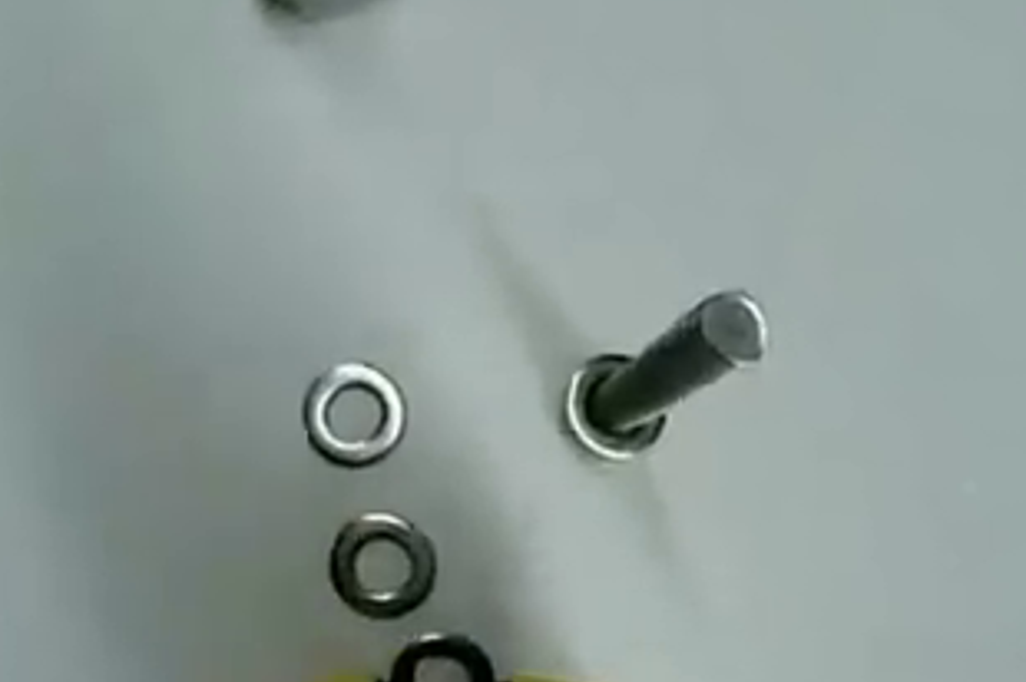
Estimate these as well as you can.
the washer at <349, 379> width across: 2 centimetres.
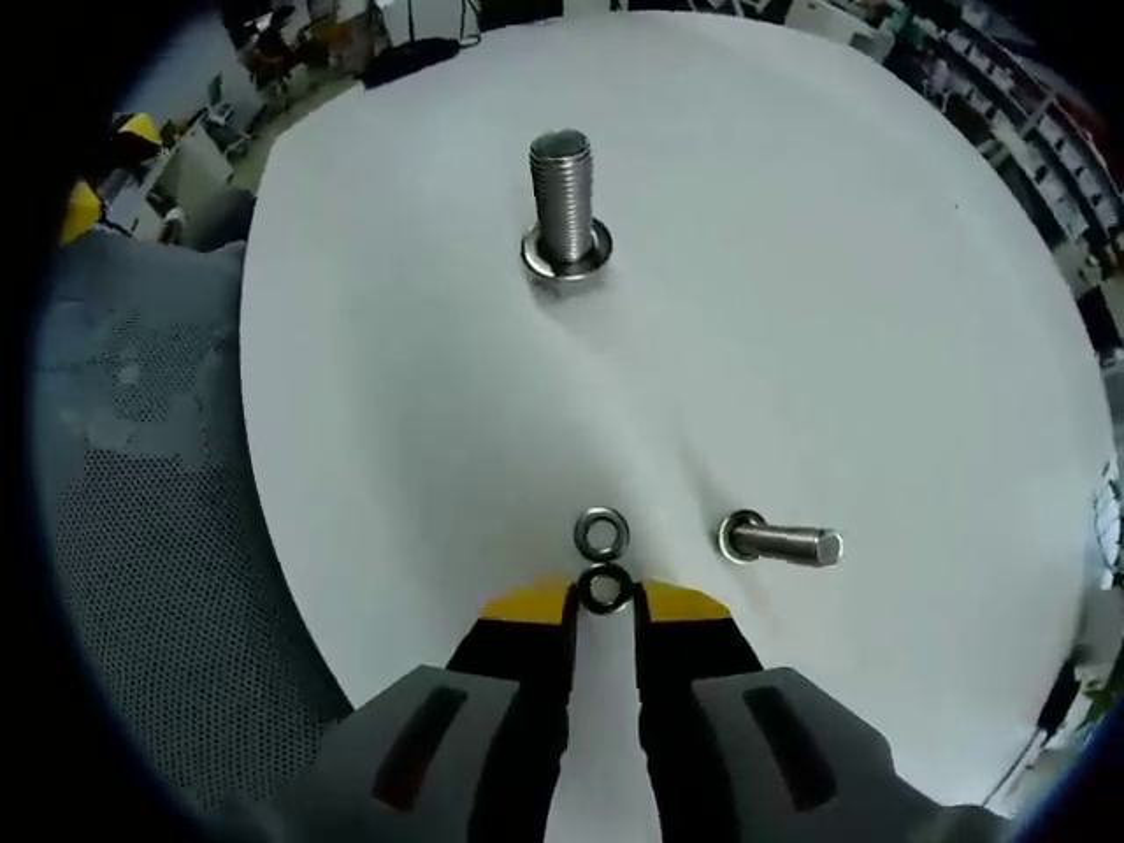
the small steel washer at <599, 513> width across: 2 centimetres.
